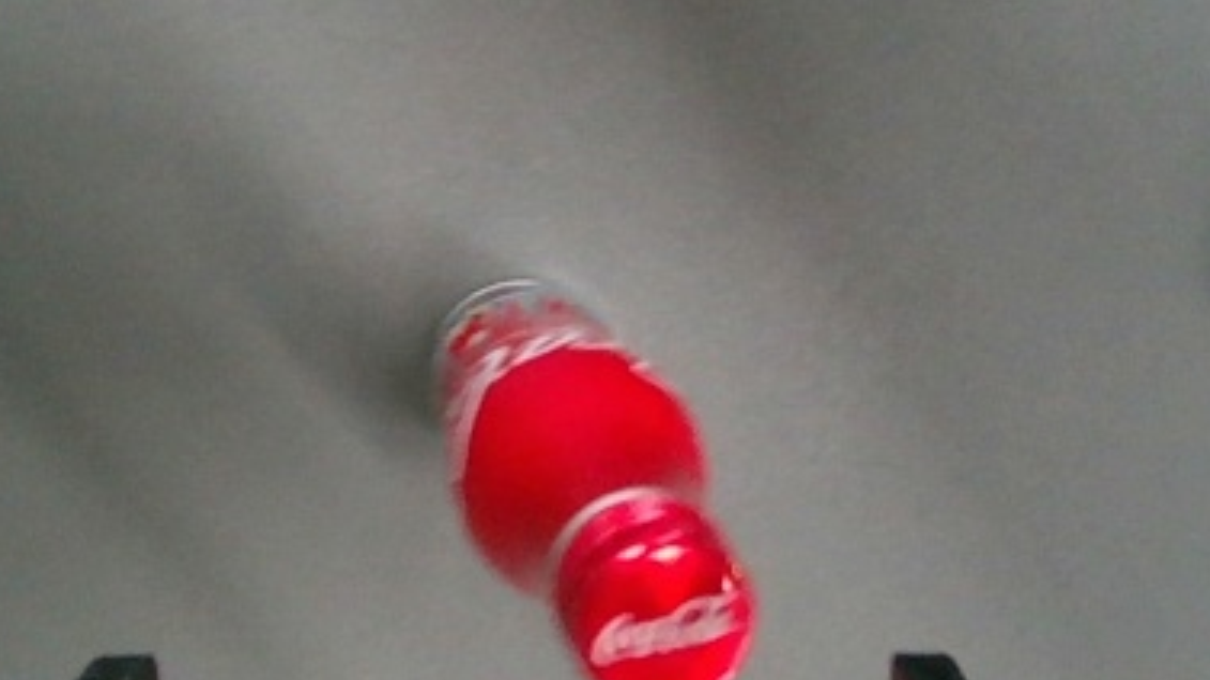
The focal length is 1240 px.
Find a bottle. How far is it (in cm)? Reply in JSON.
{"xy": [579, 466], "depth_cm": 20.9}
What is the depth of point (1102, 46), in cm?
38.1
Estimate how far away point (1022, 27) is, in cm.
37.5
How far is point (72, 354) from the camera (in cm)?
32.9
